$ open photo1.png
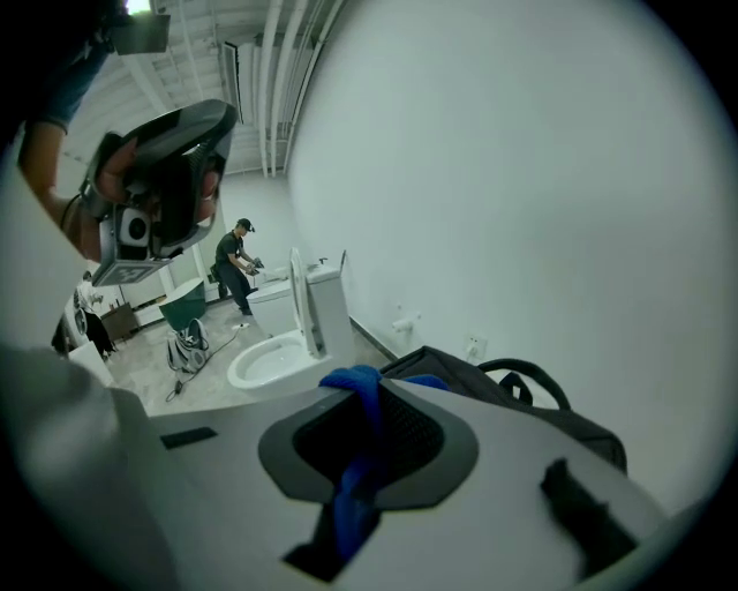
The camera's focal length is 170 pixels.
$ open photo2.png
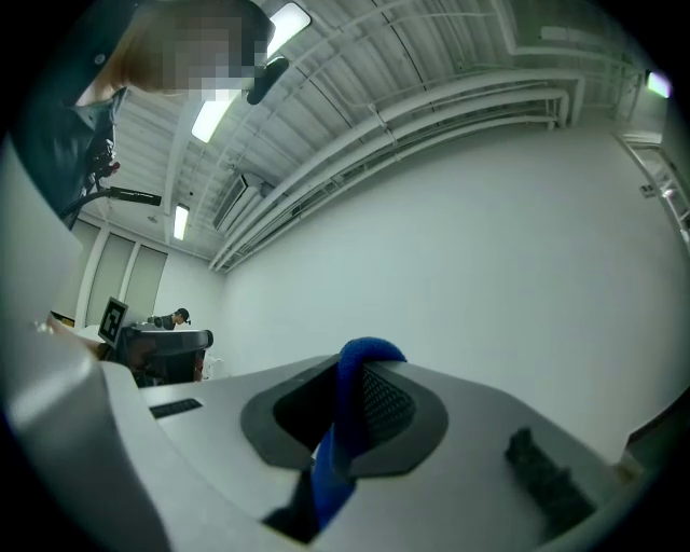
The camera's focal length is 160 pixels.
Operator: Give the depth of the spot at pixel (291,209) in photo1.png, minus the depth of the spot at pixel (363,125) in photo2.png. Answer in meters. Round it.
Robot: 2.4 m
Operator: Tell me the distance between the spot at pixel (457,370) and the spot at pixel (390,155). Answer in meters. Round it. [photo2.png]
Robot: 1.5 m
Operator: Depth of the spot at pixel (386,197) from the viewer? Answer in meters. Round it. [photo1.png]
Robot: 0.8 m
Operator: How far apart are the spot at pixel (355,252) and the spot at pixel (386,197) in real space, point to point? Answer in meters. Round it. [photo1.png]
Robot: 0.5 m
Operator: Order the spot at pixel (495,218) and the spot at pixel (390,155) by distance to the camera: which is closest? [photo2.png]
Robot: The spot at pixel (495,218)
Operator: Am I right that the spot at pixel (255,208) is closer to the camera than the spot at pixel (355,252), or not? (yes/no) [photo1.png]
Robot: No
